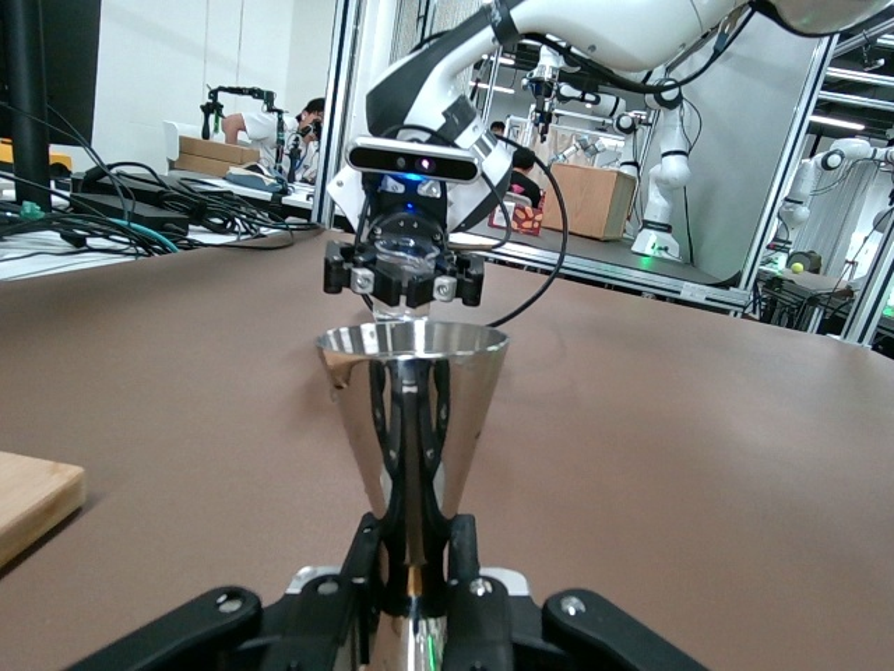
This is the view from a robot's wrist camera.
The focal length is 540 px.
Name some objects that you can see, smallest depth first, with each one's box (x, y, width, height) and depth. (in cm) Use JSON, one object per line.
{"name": "light wooden board", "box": [0, 452, 85, 116], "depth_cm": 22.0}
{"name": "black computer monitor", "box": [0, 0, 101, 210], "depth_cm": 76.7}
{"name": "cardboard box", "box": [173, 136, 87, 42], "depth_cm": 226.4}

